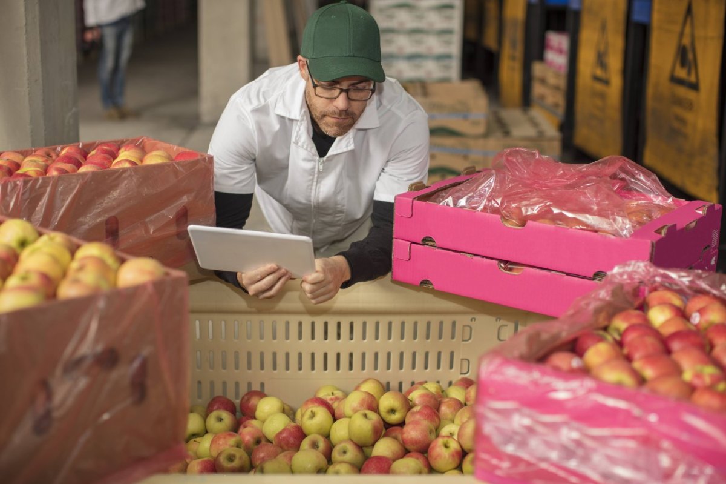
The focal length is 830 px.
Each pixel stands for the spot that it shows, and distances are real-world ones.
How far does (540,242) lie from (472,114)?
11.7 feet

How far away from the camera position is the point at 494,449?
1370 millimetres

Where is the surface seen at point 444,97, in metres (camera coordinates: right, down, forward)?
(0.55, -0.98, 5.62)

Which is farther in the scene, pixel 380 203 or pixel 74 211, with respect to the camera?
pixel 380 203

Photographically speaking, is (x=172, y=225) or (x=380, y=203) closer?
(x=172, y=225)

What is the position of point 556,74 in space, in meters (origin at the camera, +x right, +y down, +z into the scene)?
(1.98, -1.71, 8.46)

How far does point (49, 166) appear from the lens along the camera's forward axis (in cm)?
222

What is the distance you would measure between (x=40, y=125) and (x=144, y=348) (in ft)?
6.89

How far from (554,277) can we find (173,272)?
3.35ft

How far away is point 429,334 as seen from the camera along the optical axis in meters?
2.45

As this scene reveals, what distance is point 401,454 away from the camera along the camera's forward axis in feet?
7.47

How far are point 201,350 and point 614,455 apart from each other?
1.45m

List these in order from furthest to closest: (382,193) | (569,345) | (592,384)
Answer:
(382,193), (569,345), (592,384)

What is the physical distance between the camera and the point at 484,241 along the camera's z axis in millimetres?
2172

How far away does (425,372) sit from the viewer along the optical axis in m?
2.52

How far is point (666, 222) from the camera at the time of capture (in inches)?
80.8

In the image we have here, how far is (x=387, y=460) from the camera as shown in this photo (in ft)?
7.10

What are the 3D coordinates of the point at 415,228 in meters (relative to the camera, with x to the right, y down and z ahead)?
(0.15, -0.04, 2.30)

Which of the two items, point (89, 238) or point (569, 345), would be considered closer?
point (569, 345)

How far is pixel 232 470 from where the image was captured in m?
2.18

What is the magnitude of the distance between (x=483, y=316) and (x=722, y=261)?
2.81 m

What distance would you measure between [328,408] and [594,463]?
1.21 meters

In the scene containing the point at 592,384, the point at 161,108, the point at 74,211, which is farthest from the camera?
the point at 161,108
